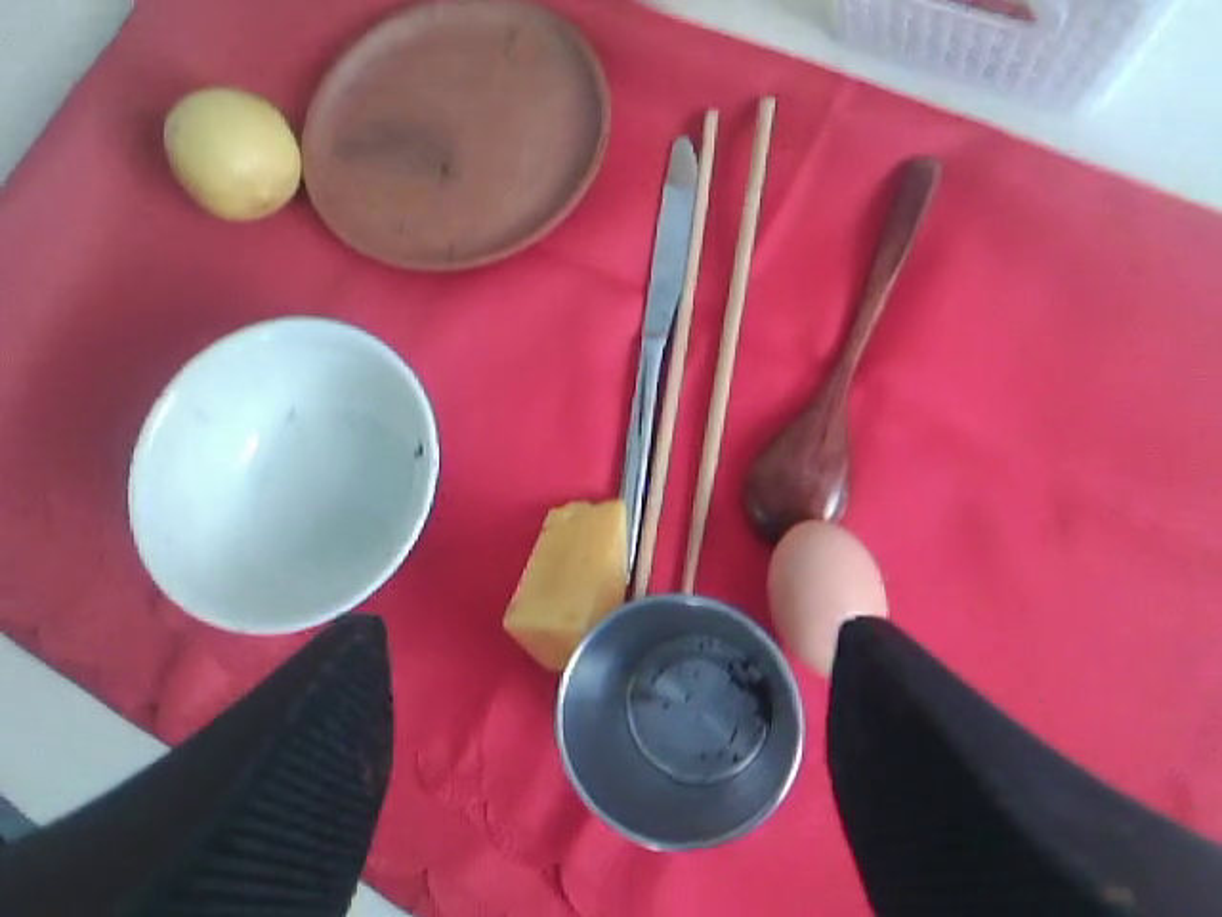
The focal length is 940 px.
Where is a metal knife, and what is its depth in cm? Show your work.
Pixel: (676, 214)
Opposite edges: (628, 527), (687, 140)
Apparent size = √((687 - 628)² + (527 - 140)²) = 391 px
Real size ≈ 17.9 cm
Distance from the camera = focal length × real size / apparent size = 940 × 17.9 / 391 = 43.0 cm
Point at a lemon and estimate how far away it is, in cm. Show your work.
Pixel: (231, 144)
Opposite edges: (211, 87), (255, 218)
Apparent size = √((255 - 211)² + (218 - 87)²) = 138 px
Real size ≈ 6.1 cm
Distance from the camera = focal length × real size / apparent size = 940 × 6.1 / 138 = 41.6 cm
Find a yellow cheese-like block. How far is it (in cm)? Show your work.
Pixel: (575, 577)
Opposite edges: (541, 663), (608, 500)
Apparent size = √((608 - 541)² + (663 - 500)²) = 176 px
Real size ≈ 7.0 cm
Distance from the camera = focal length × real size / apparent size = 940 × 7.0 / 176 = 37.4 cm
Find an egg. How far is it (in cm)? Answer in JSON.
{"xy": [825, 581], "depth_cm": 33.7}
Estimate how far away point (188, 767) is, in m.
0.081
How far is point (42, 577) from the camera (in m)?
0.430
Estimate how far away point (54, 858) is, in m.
0.066
